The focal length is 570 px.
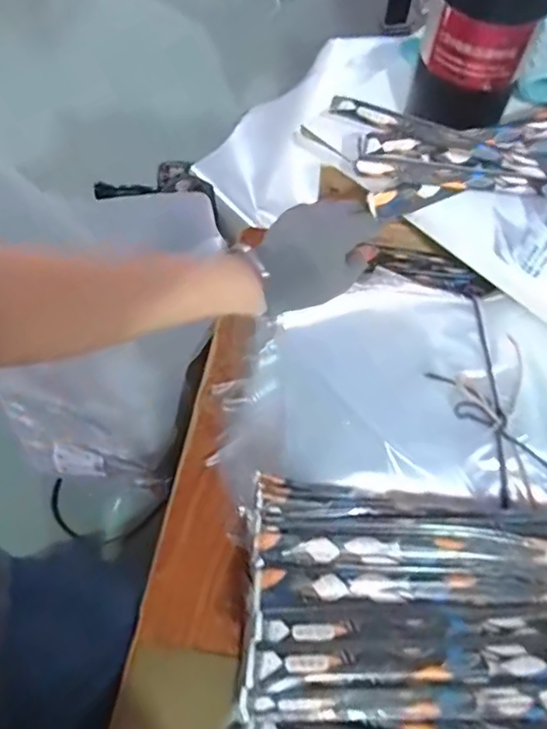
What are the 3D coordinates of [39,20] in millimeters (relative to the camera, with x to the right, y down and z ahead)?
(-711, -1048, 1680)

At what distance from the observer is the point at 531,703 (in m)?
0.366

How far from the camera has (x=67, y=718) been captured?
0.456m

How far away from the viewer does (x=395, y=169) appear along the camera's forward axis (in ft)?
1.394

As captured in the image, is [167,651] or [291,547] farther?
[167,651]

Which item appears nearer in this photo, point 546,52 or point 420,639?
point 420,639

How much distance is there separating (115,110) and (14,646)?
5.302 ft

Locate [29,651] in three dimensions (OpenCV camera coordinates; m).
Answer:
(-0.181, 0.211, 0.463)

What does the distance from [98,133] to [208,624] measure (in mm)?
1671

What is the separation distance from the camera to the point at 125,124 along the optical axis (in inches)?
68.43

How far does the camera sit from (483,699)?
14.30 inches

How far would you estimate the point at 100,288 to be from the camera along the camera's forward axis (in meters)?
0.362

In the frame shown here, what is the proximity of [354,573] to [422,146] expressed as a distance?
320 mm

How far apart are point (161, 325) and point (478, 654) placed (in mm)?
288

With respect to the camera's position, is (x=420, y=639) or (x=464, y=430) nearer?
(x=420, y=639)

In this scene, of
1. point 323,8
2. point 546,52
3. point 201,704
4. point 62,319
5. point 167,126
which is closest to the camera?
point 62,319

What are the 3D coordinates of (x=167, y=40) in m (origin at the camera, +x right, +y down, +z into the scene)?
(-0.315, -0.968, 1.634)

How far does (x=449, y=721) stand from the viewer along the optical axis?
0.370 m

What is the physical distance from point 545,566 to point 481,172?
11.32 inches

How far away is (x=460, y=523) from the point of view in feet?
1.270

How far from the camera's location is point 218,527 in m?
0.466

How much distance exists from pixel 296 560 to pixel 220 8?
1.688 metres

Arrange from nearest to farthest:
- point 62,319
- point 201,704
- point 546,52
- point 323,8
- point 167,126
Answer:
point 62,319, point 201,704, point 546,52, point 323,8, point 167,126
